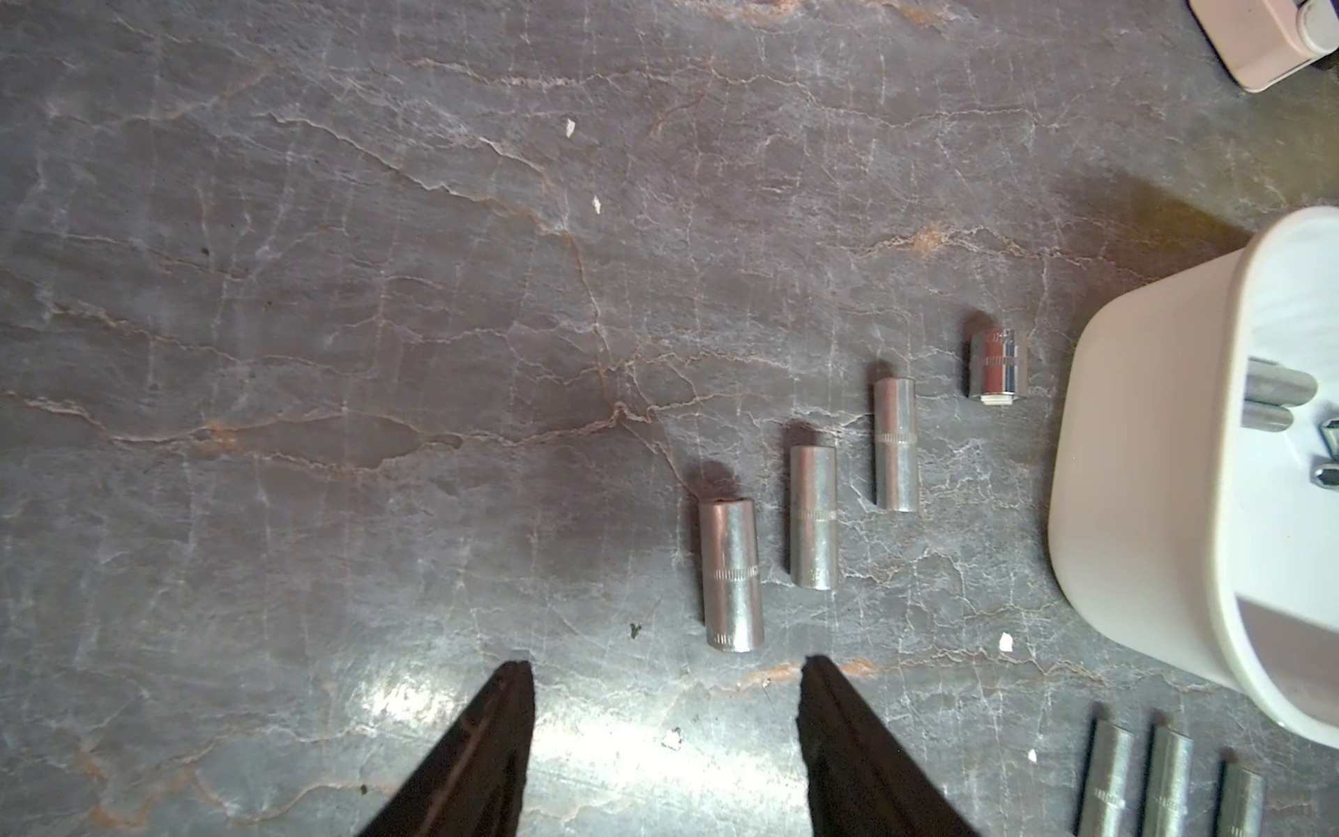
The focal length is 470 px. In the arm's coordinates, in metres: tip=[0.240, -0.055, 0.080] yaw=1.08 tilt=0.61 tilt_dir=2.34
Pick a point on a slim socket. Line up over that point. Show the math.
Slim socket: at (895, 390)
Spot straight below the gripper: (621, 592)
Gap right in the image ≈ 0.103 m
Gap up in the image ≈ 0.069 m
Image right, in the arm's axes = (cos(yaw), sin(yaw)) = (cos(1.08), sin(1.08)) = (0.471, 0.882)
Image up, in the arm's axes = (-sin(yaw), cos(yaw)) = (-0.882, 0.471)
Move = gap right × image right + gap up × image up = 0.103 × (0.471, 0.882) + 0.069 × (-0.882, 0.471) = (-0.012, 0.123) m
Target = tip + move = (0.240, -0.055) + (-0.012, 0.123) = (0.228, 0.068) m
Length of the move = √((-0.012)² + 0.123²) = 0.124 m
Already lined up (within 0.02 m)? 0.124 ≥ 0.02, so no
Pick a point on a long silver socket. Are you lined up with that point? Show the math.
Long silver socket: at (732, 585)
Spot straight below the gripper: (621, 592)
Gap right in the image ≈ 0.035 m
Gap up in the image ≈ 0.004 m
Image right, in the arm's axes = (cos(yaw), sin(yaw)) = (cos(1.08), sin(1.08)) = (0.471, 0.882)
Image up, in the arm's axes = (-sin(yaw), cos(yaw)) = (-0.882, 0.471)
Move = gap right × image right + gap up × image up = 0.035 × (0.471, 0.882) + 0.004 × (-0.882, 0.471) = (0.013, 0.033) m
Target = tip + move = (0.240, -0.055) + (0.013, 0.033) = (0.253, -0.022) m
Length of the move = √(0.013² + 0.033²) = 0.035 m
Lined up (within 0.02 m)? 0.035 ≥ 0.02, so no
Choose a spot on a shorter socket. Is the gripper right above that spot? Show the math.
Shorter socket: at (1109, 759)
Spot straight below the gripper: (621, 592)
Gap right in the image ≈ 0.200 m
Gap up in the image ≈ -0.070 m
Image right, in the arm's axes = (cos(yaw), sin(yaw)) = (cos(1.08), sin(1.08)) = (0.471, 0.882)
Image up, in the arm's axes = (-sin(yaw), cos(yaw)) = (-0.882, 0.471)
Move = gap right × image right + gap up × image up = 0.200 × (0.471, 0.882) + (-0.070) × (-0.882, 0.471) = (0.156, 0.143) m
Target = tip + move = (0.240, -0.055) + (0.156, 0.143) = (0.396, 0.088) m
Length of the move = √(0.156² + 0.143²) = 0.212 m
Lined up (within 0.02 m)? 0.212 ≥ 0.02, so no
